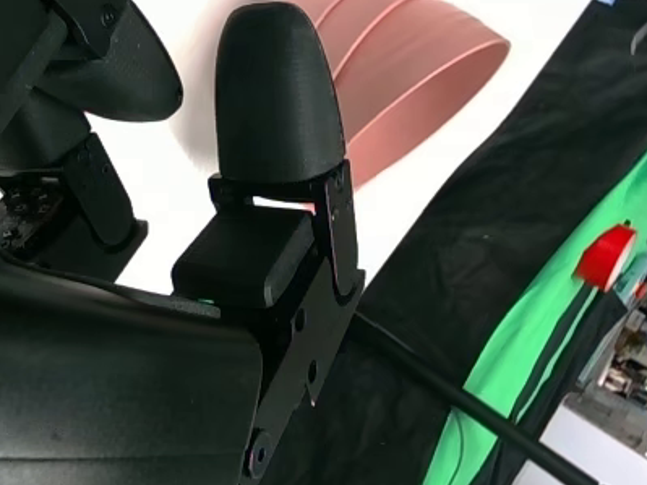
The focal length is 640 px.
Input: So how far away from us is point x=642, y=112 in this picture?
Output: about 90.9 cm
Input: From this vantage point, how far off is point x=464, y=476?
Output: about 89.5 cm
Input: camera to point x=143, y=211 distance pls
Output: about 32.8 cm
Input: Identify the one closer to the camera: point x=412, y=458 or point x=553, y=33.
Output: point x=553, y=33
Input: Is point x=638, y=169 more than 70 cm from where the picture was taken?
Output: yes
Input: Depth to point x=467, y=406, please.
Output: about 82.2 cm
